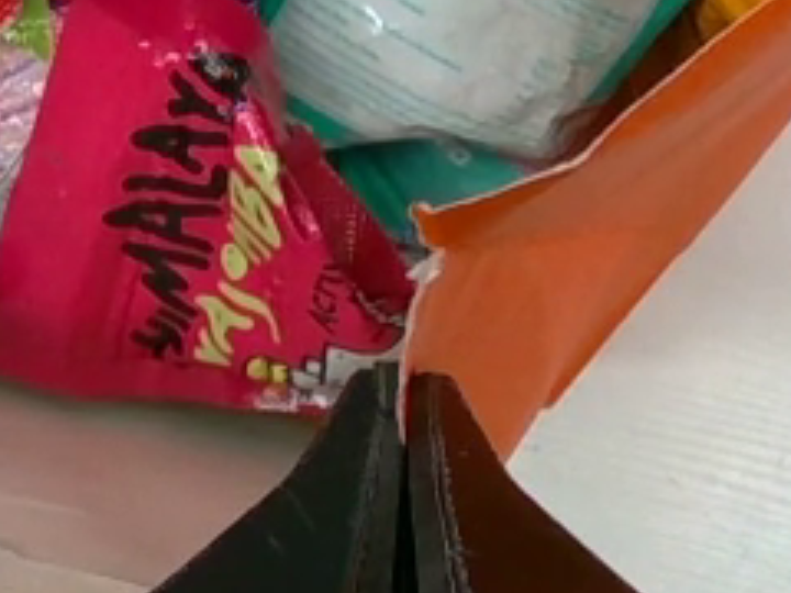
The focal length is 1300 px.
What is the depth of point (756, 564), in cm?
37.9
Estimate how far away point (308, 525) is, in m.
0.10
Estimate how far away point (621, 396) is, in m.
0.38
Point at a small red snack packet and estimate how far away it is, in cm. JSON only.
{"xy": [182, 248], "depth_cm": 20.8}
